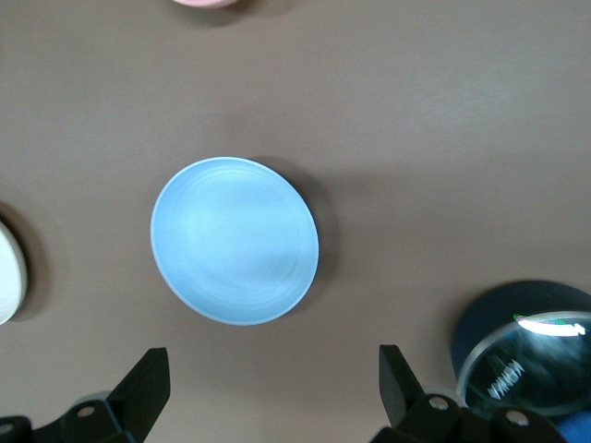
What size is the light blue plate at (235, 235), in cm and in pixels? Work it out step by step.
Physical span ≈ 19.9 cm
Opposite edges: (151, 240), (318, 240)
Apparent span = 318 − 151 = 167 px
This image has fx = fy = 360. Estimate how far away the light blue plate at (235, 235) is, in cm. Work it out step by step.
Depth = focal length × physical span ÷ apparent span = 360 × 19.9 ÷ 167 = 42.9 cm
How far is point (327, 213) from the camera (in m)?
0.39
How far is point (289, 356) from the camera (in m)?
0.44
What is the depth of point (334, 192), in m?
0.38
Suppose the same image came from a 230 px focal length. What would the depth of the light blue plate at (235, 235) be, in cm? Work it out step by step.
Depth = focal length × physical span ÷ apparent span = 230 × 19.9 ÷ 167 = 27.4 cm
